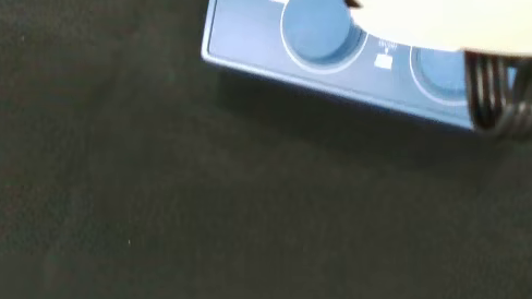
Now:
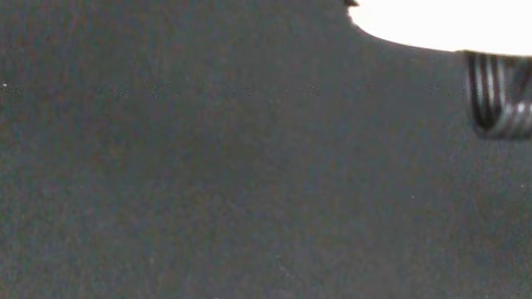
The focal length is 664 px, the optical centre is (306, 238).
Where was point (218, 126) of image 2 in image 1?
[261, 264]
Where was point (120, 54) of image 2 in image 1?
[201, 220]
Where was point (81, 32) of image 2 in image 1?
[177, 207]
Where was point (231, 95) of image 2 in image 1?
[270, 244]
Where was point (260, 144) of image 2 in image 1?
[288, 276]
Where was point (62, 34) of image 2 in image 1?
[166, 209]
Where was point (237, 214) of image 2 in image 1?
out of view
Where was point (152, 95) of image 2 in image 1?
[220, 245]
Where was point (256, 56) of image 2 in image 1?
[286, 219]
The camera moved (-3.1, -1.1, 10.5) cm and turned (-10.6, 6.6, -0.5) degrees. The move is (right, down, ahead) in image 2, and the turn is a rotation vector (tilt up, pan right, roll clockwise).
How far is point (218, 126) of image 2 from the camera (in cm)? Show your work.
Match in image 1: (261, 264)
Lens distortion: small
Corrected for the turn = (261, 264) rotated by (10.6, -6.6, 0.5) degrees = (182, 139)
Disparity in x = 182 − 218 = -36 px
Pixels from centre = 182 − 306 = -124 px
Depth = (focal length × move right − pixels from centre × move ahead) ÷ disparity = (664 × (-3.1) − (-124) × 10.5) ÷ (-36) = (-2058.4 − (-1302)) ÷ (-36) = -756.4 ÷ (-36) = 21.0 cm
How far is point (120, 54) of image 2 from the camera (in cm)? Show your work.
Match in image 1: (201, 220)
Lens distortion: small
Corrected for the turn = (201, 220) rotated by (10.6, -6.6, 0.5) degrees = (118, 91)
Disparity in y = 91 − 54 = 37 px
Pixels from centre = 91 − 238 = -147 px
Depth = (focal length × move down − pixels from centre × move ahead) ÷ disparity = (664 × (-1.1) − (-147) × 10.5) ÷ 37 = (-730.4 − (-1543.5)) ÷ 37 = 813.1 ÷ 37 = 22.0 cm
